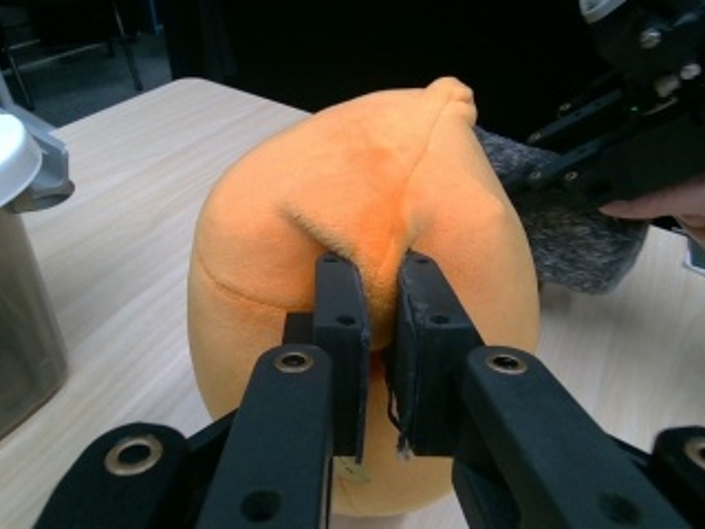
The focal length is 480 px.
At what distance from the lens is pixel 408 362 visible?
83mm

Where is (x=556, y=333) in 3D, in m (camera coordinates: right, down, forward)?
(0.126, 0.043, 0.301)

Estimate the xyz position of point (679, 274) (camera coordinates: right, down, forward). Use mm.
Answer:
(236, 7, 354)

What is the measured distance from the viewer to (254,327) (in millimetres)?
110

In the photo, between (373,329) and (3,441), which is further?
(3,441)

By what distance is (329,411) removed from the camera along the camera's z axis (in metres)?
0.06

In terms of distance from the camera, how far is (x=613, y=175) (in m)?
0.21

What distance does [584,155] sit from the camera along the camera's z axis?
8.86 inches

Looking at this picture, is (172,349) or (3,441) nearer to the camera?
(3,441)

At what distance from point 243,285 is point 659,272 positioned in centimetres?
34.9

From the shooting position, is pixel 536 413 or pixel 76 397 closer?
pixel 536 413

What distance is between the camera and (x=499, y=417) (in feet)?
0.20

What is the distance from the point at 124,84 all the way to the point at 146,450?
92.15 inches

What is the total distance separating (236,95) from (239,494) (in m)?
0.53

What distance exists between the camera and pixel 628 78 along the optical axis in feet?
0.67

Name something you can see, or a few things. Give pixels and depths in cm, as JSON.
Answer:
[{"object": "round orange plush toy", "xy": [360, 254], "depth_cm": 10.1}]

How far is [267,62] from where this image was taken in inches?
52.45

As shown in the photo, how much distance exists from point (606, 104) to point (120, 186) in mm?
343
